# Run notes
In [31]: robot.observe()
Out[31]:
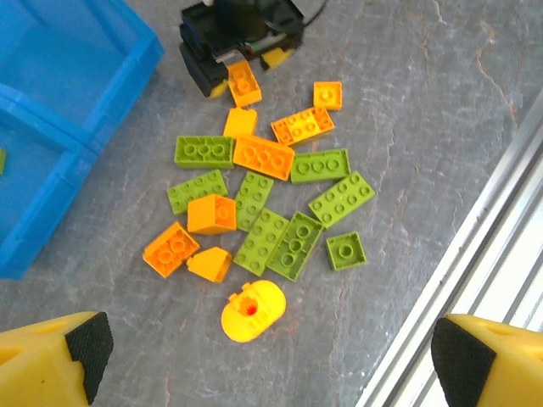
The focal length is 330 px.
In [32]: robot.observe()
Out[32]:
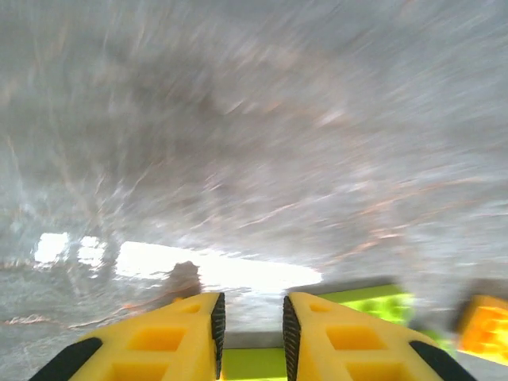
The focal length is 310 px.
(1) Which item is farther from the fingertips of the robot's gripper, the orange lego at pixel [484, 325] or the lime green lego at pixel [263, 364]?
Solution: the orange lego
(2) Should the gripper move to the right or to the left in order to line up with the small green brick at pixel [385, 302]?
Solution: right
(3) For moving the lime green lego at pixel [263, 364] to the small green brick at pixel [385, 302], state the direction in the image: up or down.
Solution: up
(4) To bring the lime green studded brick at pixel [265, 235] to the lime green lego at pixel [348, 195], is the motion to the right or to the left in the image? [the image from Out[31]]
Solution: right
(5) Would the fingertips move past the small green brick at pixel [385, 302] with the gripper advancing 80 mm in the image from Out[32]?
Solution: yes
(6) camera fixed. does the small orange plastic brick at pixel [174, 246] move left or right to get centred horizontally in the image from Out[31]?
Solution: right
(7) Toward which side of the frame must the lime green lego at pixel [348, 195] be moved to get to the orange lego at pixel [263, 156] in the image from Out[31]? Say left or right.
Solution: left
